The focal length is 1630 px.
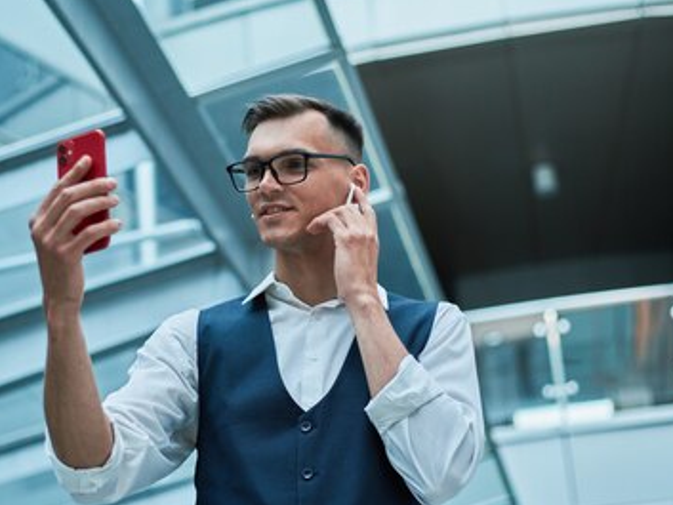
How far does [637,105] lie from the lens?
14054mm

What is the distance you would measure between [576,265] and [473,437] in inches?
613

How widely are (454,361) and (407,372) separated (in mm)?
172

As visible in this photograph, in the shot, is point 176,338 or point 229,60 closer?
point 176,338

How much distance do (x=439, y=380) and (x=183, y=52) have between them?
3.58 metres

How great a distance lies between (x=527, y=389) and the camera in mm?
11592

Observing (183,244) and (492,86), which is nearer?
(183,244)

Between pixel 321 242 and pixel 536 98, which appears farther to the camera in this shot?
pixel 536 98

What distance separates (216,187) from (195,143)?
346 millimetres

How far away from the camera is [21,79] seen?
5.34 m

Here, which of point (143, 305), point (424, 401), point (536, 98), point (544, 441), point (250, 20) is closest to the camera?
point (424, 401)

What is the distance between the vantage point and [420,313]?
7.03 ft

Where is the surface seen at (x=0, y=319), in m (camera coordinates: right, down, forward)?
(-1.28, 0.26, 6.22)

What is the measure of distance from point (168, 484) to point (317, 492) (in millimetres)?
5658

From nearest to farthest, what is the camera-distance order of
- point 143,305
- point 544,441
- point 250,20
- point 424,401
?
point 424,401, point 250,20, point 143,305, point 544,441

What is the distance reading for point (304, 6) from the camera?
18.3 feet

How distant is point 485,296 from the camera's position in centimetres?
1741

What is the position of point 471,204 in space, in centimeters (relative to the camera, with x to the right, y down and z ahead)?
(132, -47, 1602)

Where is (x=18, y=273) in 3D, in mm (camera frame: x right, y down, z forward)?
(-1209, 80, 6173)

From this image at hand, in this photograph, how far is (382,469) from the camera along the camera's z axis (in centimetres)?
195

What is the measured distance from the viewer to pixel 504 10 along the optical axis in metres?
12.8

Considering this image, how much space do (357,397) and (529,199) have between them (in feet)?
46.2

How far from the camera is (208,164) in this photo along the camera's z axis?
6042 millimetres
